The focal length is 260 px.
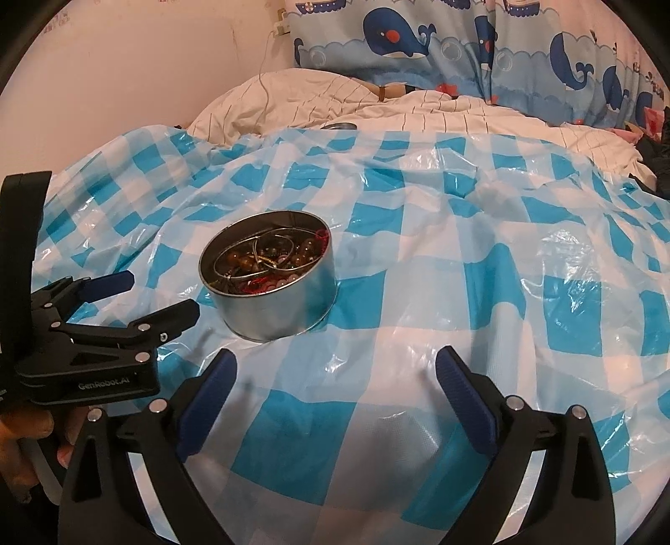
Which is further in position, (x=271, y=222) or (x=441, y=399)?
(x=271, y=222)

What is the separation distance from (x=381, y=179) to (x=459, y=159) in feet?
0.395

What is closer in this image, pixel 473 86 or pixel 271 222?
pixel 271 222

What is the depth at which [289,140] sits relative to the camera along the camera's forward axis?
0.415 metres

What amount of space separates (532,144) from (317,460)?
1.751 ft

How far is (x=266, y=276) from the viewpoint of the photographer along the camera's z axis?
0.173 metres

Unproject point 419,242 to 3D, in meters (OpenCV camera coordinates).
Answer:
(0.068, -0.032, 0.199)

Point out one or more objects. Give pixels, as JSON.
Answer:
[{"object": "light blue whale-print fabric", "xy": [418, 37]}]

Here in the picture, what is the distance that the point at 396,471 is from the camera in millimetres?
90

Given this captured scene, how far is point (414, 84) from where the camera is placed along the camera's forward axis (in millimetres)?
709

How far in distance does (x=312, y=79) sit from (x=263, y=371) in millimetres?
1051

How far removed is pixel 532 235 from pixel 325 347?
0.173 m

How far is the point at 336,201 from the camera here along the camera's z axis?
292 millimetres

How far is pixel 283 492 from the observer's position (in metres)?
0.088

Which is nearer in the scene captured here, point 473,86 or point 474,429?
point 474,429

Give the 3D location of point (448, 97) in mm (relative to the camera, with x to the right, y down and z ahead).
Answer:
(385, -632, 656)

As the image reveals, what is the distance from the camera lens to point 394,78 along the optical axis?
2.401 feet

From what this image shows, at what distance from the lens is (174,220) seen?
28.3cm
